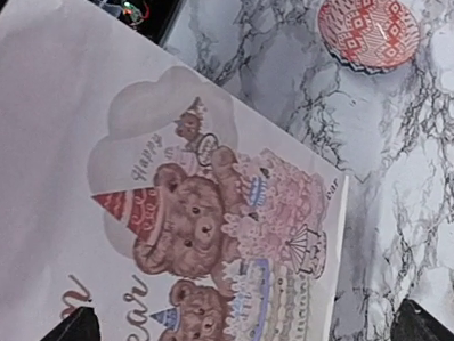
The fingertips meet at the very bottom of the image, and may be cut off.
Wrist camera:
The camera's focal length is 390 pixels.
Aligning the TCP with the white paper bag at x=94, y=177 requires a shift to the left.
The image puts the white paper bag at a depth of 16 centimeters.
